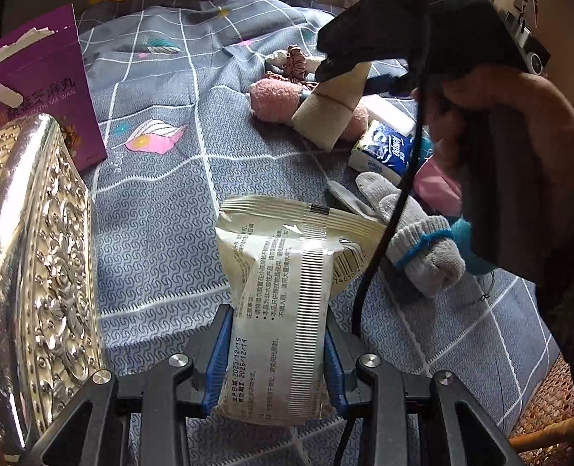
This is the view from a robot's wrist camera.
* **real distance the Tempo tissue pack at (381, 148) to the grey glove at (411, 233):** 10.3 cm
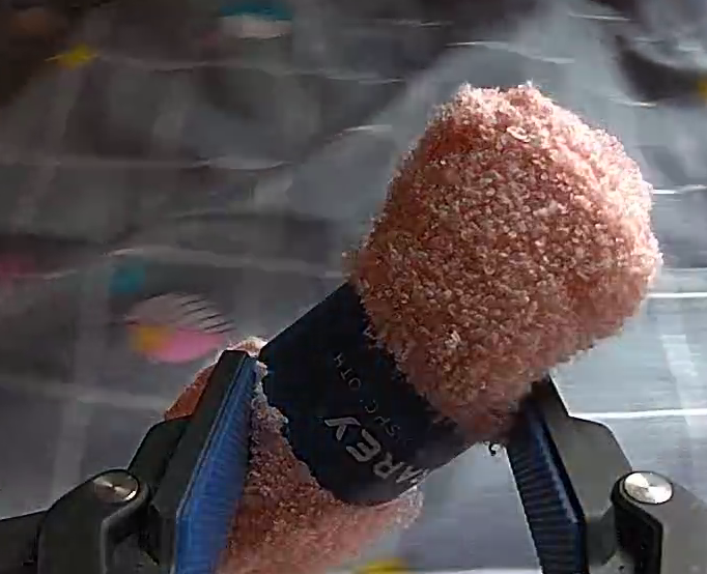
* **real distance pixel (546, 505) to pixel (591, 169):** 5.1 cm
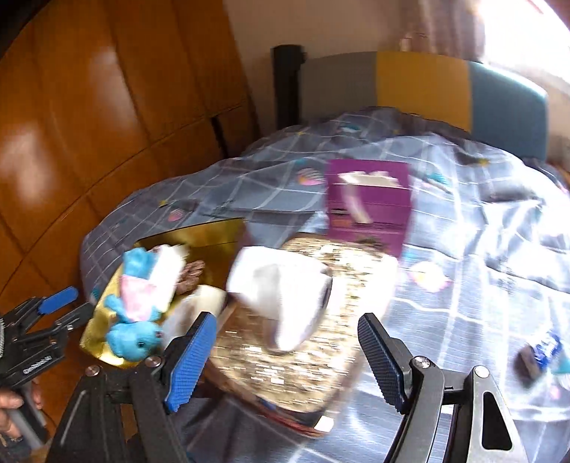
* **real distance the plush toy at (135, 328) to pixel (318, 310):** 22.2 cm
